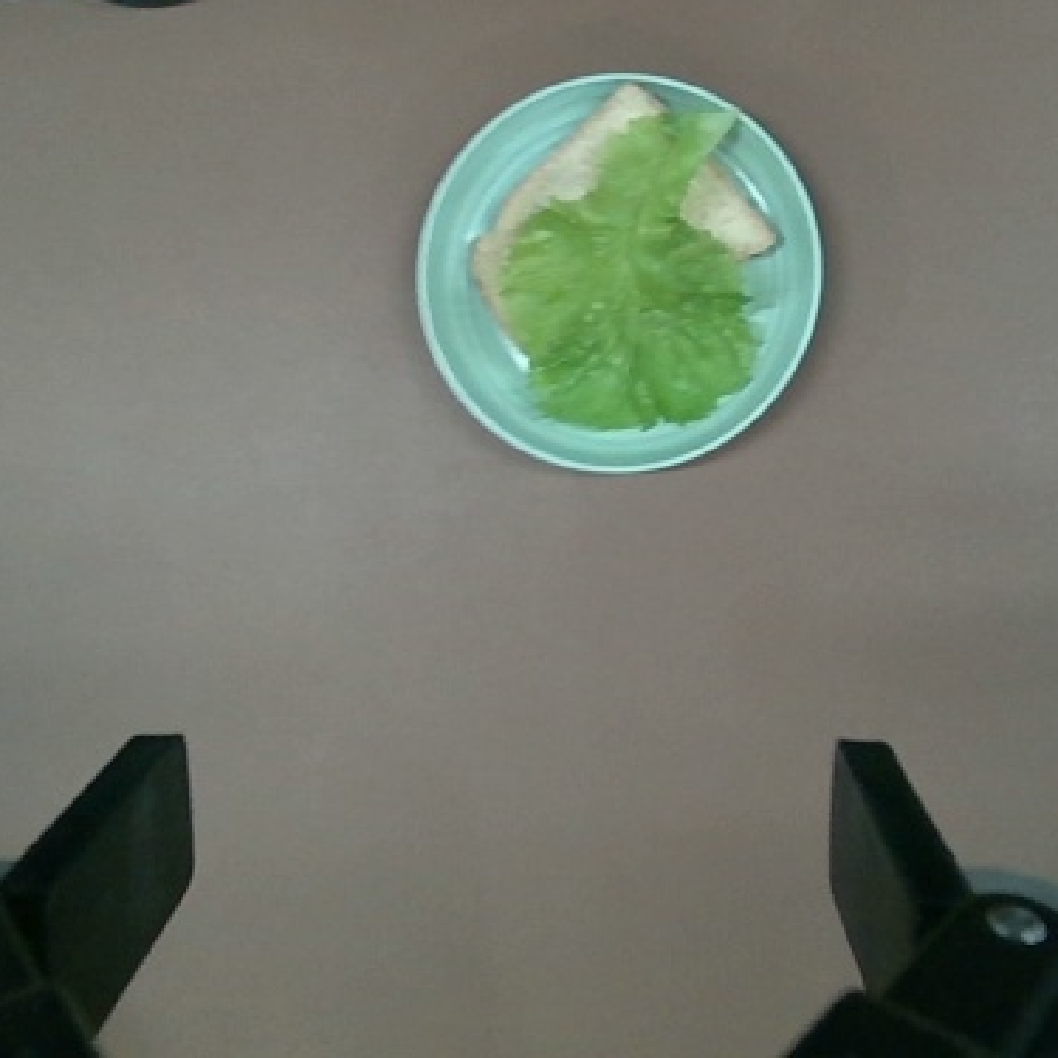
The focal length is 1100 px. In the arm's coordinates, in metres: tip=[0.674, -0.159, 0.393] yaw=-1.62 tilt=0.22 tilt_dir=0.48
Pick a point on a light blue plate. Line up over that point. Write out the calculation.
Light blue plate: pixel (478, 365)
Where the gripper would land: (651, 597)
Error right in the picture: about -0.083 m
Error up in the picture: about 0.117 m
Picture right, in the arm's axes = (cos(yaw), sin(yaw)) = (cos(-1.62), sin(-1.62)) = (-0.049, -0.999)
Picture up, in the arm's axes = (-sin(yaw), cos(yaw)) = (0.999, -0.049)
Move = error right * picture right + error up * picture up = -0.083 * (-0.049, -0.999) + 0.117 * (0.999, -0.049) = (0.121, 0.077) m
Target = tip + move = (0.674, -0.159) + (0.121, 0.077) = (0.795, -0.082) m
Distance to move = sqrt(0.121^2 + 0.077^2) = 0.143 m
Lined up before moving (within 0.02 m)? 0.143 >= 0.02, so no
